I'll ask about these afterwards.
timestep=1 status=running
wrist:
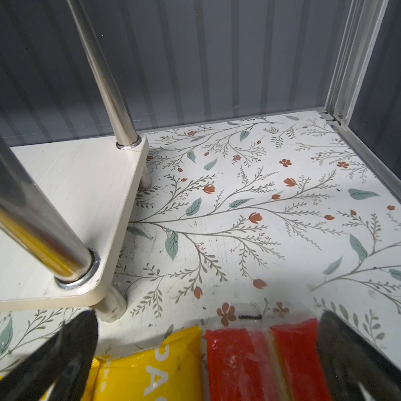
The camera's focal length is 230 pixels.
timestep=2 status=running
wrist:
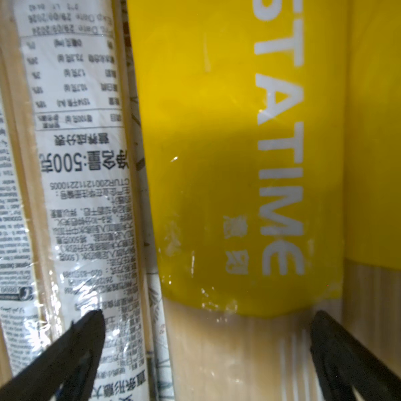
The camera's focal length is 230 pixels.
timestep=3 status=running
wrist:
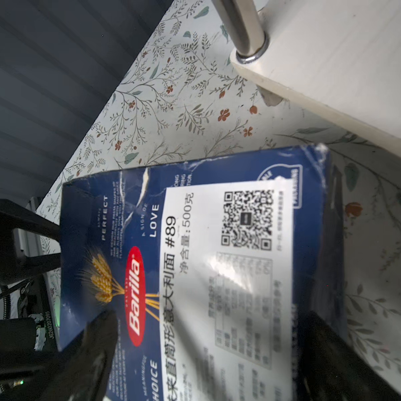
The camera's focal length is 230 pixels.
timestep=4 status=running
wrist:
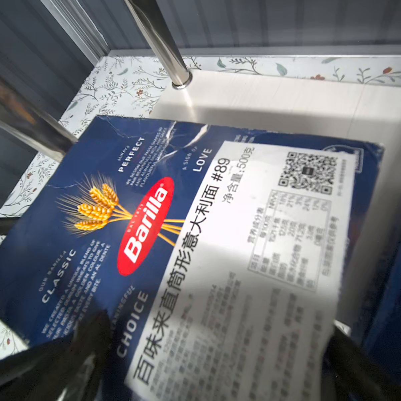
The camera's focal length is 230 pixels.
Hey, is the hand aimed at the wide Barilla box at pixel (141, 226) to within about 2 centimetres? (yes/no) No.
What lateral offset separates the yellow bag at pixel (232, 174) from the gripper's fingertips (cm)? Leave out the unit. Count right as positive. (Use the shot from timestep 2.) 1.1
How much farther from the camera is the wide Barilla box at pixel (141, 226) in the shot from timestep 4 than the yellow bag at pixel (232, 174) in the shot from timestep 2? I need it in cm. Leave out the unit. 2.7
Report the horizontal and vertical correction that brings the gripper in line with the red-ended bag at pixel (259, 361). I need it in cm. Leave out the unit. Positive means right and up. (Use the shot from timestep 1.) (3.5, -6.8)
